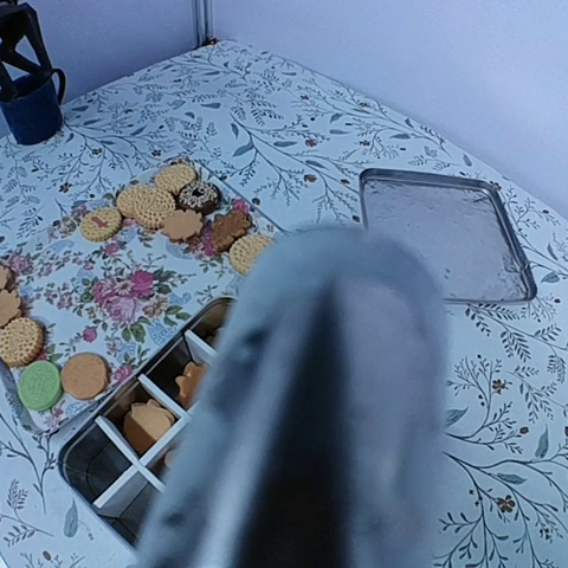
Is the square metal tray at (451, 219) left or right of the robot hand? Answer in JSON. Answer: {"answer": "right"}
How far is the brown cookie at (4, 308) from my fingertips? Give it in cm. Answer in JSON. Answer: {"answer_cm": 35.9}
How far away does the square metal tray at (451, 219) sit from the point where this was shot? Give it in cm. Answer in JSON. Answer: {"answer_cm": 43.8}
